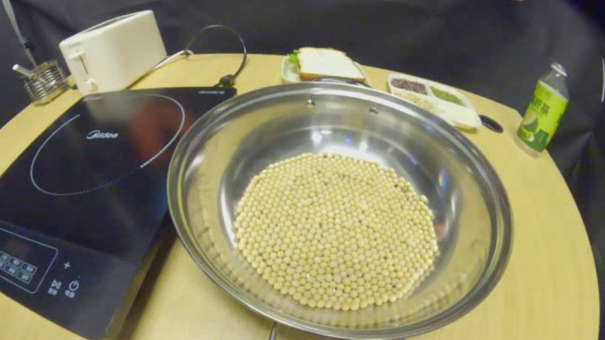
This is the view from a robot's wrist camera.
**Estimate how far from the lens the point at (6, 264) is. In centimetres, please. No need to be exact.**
~14 centimetres

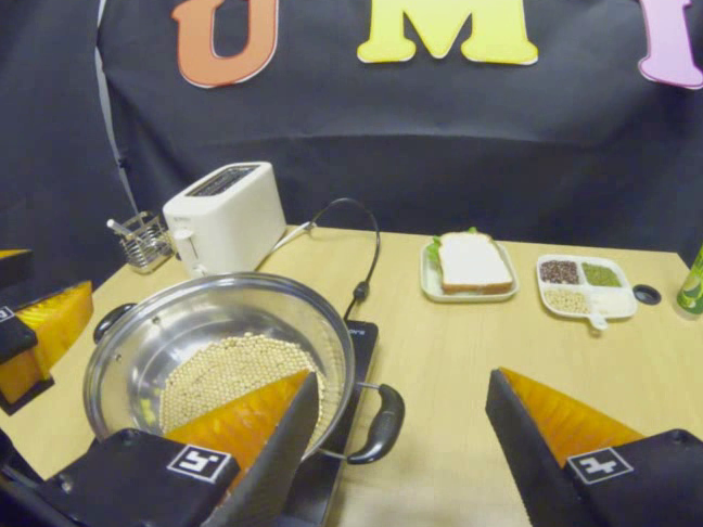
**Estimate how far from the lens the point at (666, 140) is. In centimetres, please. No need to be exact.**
~47 centimetres

